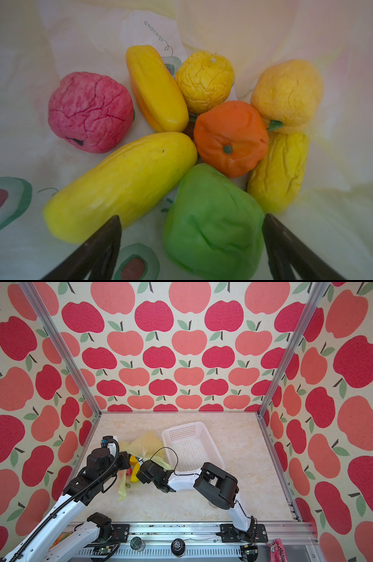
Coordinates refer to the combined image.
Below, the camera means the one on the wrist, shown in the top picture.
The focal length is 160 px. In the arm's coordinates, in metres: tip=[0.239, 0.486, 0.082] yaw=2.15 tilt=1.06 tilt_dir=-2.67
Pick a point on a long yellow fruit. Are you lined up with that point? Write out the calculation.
Long yellow fruit: pixel (121, 187)
Going straight down, the gripper lands at: (187, 223)
Gap right in the image ≈ -0.047 m
Gap up in the image ≈ 0.021 m
Image right, in the arm's axes = (cos(yaw), sin(yaw)) = (cos(2.15), sin(2.15)) = (-0.547, 0.837)
Image up, in the arm's axes = (-sin(yaw), cos(yaw)) = (-0.837, -0.547)
Move = gap right × image right + gap up × image up = -0.047 × (-0.547, 0.837) + 0.021 × (-0.837, -0.547) = (0.008, -0.051) m
New position = tip + move = (0.239, 0.486) + (0.008, -0.051) = (0.247, 0.435) m
Length of the move = √(0.008² + (-0.051)²) = 0.052 m
Lined up (within 0.02 m)? 0.052 ≥ 0.02, so no
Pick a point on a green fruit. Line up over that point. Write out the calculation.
Green fruit: pixel (213, 223)
Going straight down, the gripper lands at: (187, 223)
Gap right in the image ≈ 0.016 m
Gap up in the image ≈ 0.000 m
Image right, in the arm's axes = (cos(yaw), sin(yaw)) = (cos(2.15), sin(2.15)) = (-0.547, 0.837)
Image up, in the arm's axes = (-sin(yaw), cos(yaw)) = (-0.837, -0.547)
Move = gap right × image right + gap up × image up = 0.016 × (-0.547, 0.837) + 0.000 × (-0.837, -0.547) = (-0.009, 0.013) m
New position = tip + move = (0.239, 0.486) + (-0.009, 0.013) = (0.230, 0.499) m
Length of the move = √((-0.009)² + 0.013²) = 0.016 m
Lined up before moving (within 0.02 m)? 0.016 < 0.02, so yes
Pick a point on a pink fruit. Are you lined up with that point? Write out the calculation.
Pink fruit: pixel (90, 111)
Going straight down, the gripper lands at: (187, 223)
Gap right in the image ≈ -0.081 m
Gap up in the image ≈ 0.074 m
Image right, in the arm's axes = (cos(yaw), sin(yaw)) = (cos(2.15), sin(2.15)) = (-0.547, 0.837)
Image up, in the arm's axes = (-sin(yaw), cos(yaw)) = (-0.837, -0.547)
Move = gap right × image right + gap up × image up = -0.081 × (-0.547, 0.837) + 0.074 × (-0.837, -0.547) = (-0.018, -0.108) m
New position = tip + move = (0.239, 0.486) + (-0.018, -0.108) = (0.221, 0.378) m
Length of the move = √((-0.018)² + (-0.108)²) = 0.109 m
Lined up (within 0.02 m)? 0.109 ≥ 0.02, so no
